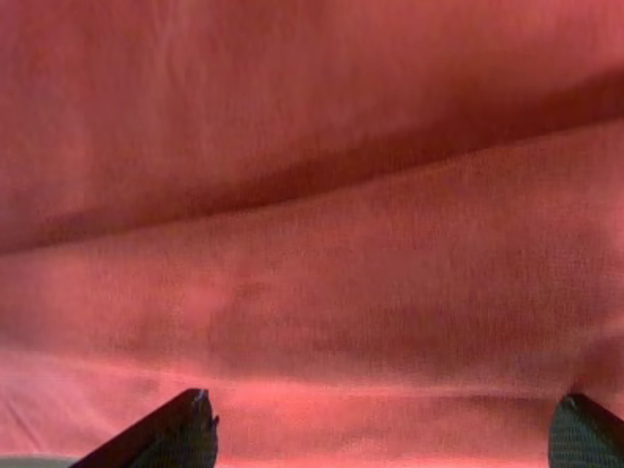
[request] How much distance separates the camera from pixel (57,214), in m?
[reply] around 0.195 m
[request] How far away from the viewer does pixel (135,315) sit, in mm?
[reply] around 178 mm
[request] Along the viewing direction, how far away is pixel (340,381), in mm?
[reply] around 133 mm
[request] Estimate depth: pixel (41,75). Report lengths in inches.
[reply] around 7.0 in
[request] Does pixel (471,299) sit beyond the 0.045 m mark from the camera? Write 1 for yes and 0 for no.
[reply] 1
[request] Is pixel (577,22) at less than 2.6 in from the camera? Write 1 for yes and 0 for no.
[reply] 0
